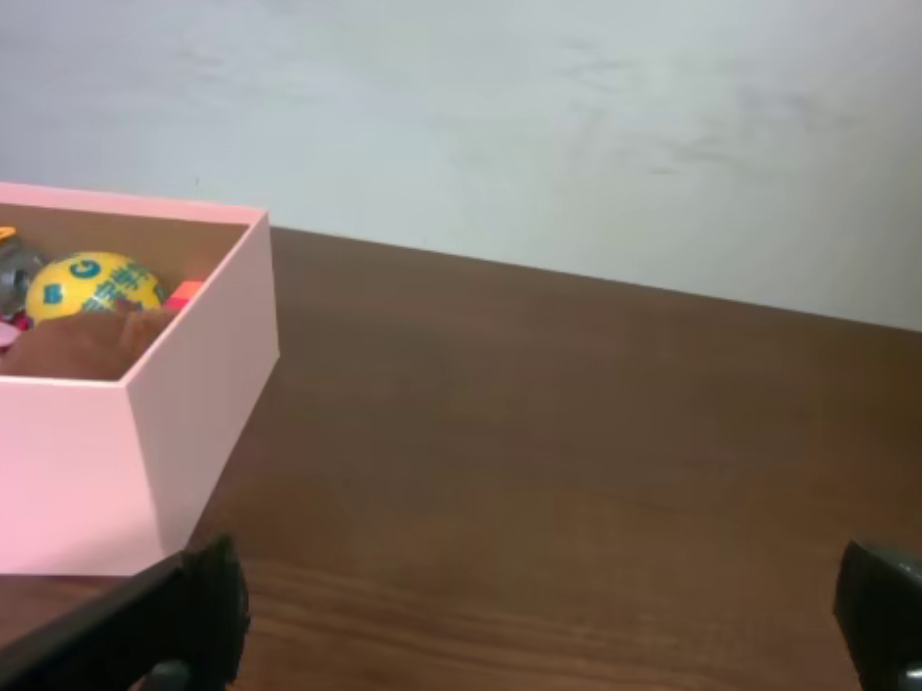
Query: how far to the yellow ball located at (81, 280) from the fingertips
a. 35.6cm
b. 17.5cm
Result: a
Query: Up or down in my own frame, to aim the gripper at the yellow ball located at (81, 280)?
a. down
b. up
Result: a
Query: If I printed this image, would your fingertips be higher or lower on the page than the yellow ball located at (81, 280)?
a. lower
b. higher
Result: a
